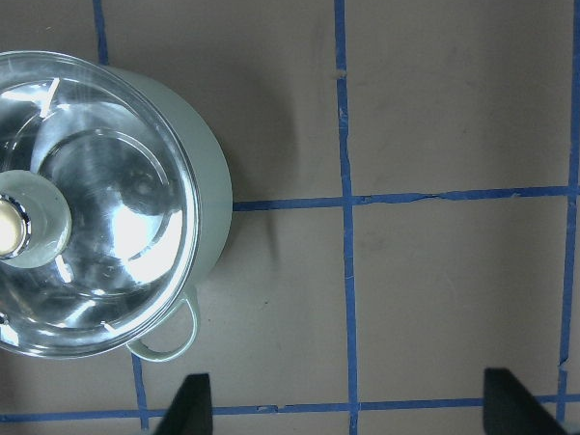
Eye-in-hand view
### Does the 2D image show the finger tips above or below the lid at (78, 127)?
below

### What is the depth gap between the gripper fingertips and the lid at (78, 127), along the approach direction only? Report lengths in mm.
235

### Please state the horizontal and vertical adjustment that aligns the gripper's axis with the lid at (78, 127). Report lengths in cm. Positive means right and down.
-21.1, -11.0

